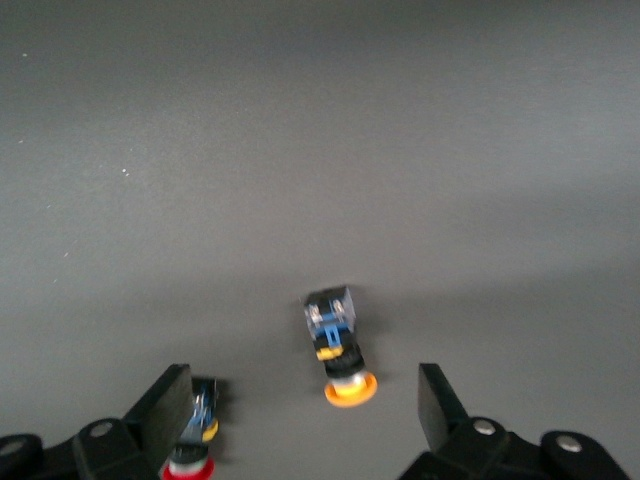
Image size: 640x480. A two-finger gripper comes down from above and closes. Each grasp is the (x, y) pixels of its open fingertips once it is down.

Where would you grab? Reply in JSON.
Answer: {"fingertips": [[307, 346], [372, 334]]}

